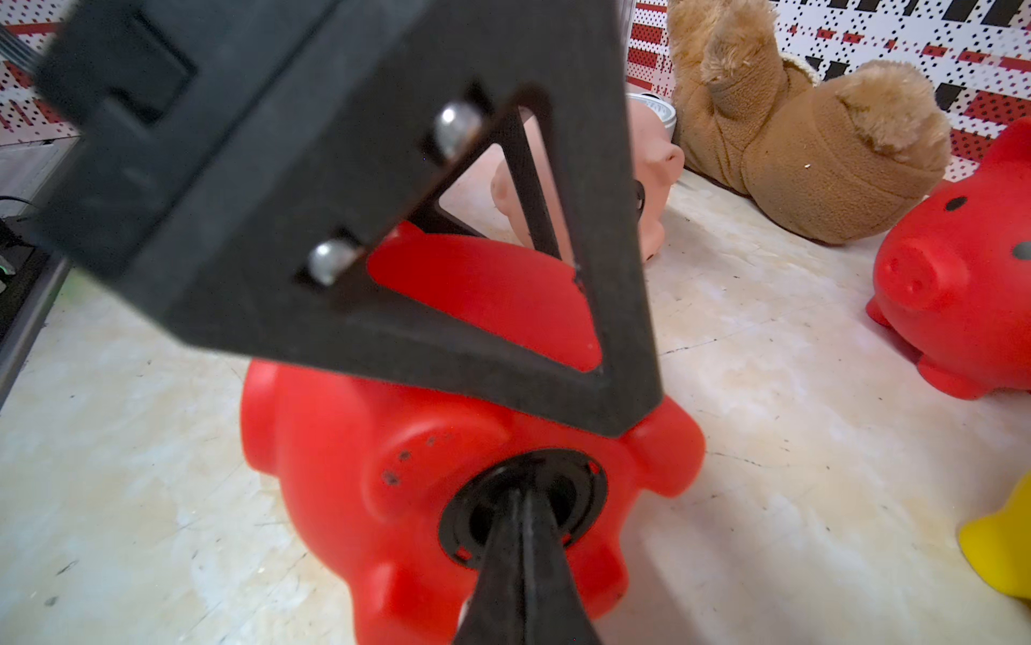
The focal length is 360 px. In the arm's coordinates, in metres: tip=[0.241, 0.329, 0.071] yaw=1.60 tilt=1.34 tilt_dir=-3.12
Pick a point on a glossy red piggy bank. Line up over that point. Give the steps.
Glossy red piggy bank: pixel (929, 287)
Where the gripper would land: (520, 522)
Offset right in the picture ~ 0.202 m
Offset up in the picture ~ 0.106 m
Picture right, in the arm's axes = (cos(yaw), sin(yaw)) = (cos(1.60), sin(1.60)) = (-0.029, 1.000)
Picture up, in the arm's axes = (-sin(yaw), cos(yaw)) = (-1.000, -0.029)
Move = offset right * picture right + offset up * picture up = 0.202 * (-0.029, 1.000) + 0.106 * (-1.000, -0.029) = (-0.112, 0.199) m
Target = tip + move = (0.241, 0.329) + (-0.112, 0.199) = (0.129, 0.528) m
Distance to move = sqrt((-0.112)**2 + 0.199**2) = 0.228 m
Lined up to begin with (within 0.02 m)? 0.228 >= 0.02, so no
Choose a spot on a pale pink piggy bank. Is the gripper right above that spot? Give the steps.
Pale pink piggy bank: pixel (656, 155)
Where the gripper would land: (520, 522)
Offset right in the picture ~ 0.076 m
Offset up in the picture ~ 0.173 m
Picture right, in the arm's axes = (cos(yaw), sin(yaw)) = (cos(1.60), sin(1.60)) = (-0.029, 1.000)
Picture up, in the arm's axes = (-sin(yaw), cos(yaw)) = (-1.000, -0.029)
Move = offset right * picture right + offset up * picture up = 0.076 * (-0.029, 1.000) + 0.173 * (-1.000, -0.029) = (-0.175, 0.071) m
Target = tip + move = (0.241, 0.329) + (-0.175, 0.071) = (0.066, 0.400) m
Distance to move = sqrt((-0.175)**2 + 0.071**2) = 0.189 m
Lined up (within 0.02 m)? 0.189 >= 0.02, so no
